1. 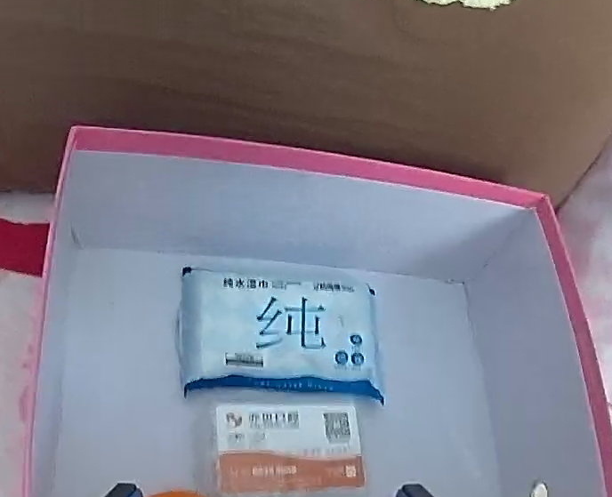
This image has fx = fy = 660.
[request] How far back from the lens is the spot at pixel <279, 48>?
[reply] 35.4 centimeters
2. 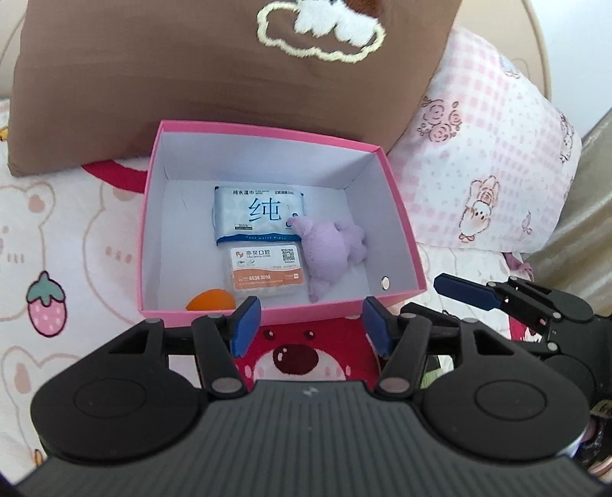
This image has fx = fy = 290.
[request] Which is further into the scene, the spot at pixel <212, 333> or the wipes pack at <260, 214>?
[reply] The wipes pack at <260, 214>
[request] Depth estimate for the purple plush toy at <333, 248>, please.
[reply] 34.8 centimeters
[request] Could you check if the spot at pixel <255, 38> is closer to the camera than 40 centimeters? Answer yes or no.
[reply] Yes
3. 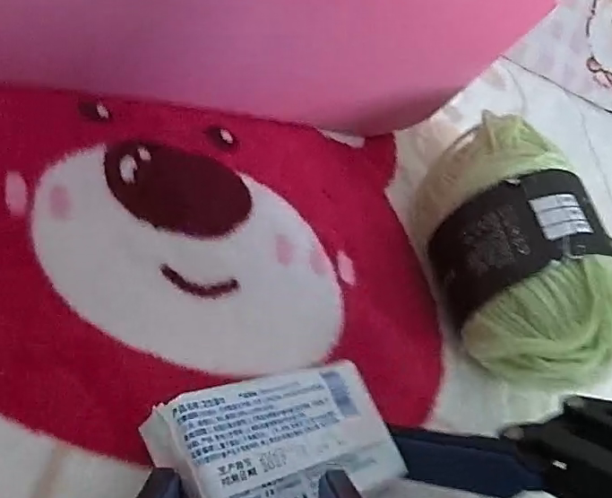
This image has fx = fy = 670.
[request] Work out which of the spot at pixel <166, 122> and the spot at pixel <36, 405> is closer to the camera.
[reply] The spot at pixel <36, 405>
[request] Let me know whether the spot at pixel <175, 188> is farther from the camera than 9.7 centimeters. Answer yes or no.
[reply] Yes
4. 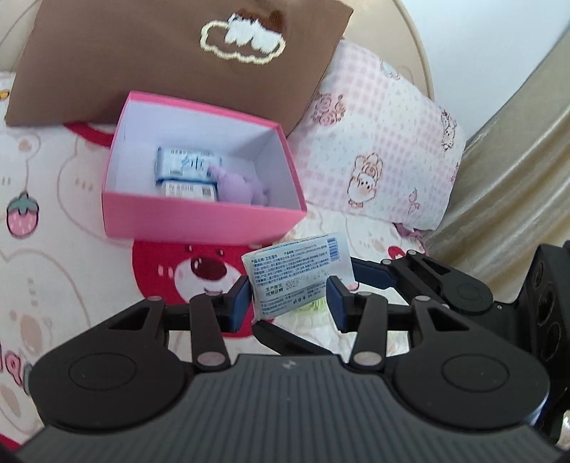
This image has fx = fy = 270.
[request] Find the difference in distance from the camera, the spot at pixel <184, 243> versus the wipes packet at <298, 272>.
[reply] 21.9 centimeters
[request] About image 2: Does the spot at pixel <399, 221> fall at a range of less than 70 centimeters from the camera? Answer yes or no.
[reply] Yes
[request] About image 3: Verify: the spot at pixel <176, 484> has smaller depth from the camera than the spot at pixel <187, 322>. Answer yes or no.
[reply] Yes
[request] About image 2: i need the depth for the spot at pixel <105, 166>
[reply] 31.4 centimeters
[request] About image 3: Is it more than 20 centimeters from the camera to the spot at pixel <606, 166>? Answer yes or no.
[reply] Yes
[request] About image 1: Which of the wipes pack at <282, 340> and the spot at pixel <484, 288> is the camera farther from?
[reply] The spot at pixel <484, 288>
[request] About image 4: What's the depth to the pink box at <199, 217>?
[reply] 32.6 centimeters
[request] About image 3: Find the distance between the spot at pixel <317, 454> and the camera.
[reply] 16.8 centimeters
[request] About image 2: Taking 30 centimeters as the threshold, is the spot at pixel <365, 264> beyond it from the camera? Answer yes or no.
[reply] Yes
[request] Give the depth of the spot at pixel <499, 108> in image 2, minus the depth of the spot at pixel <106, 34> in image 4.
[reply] 10.2 centimeters
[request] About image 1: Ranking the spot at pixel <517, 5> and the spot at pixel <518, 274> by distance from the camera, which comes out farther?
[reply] The spot at pixel <518, 274>
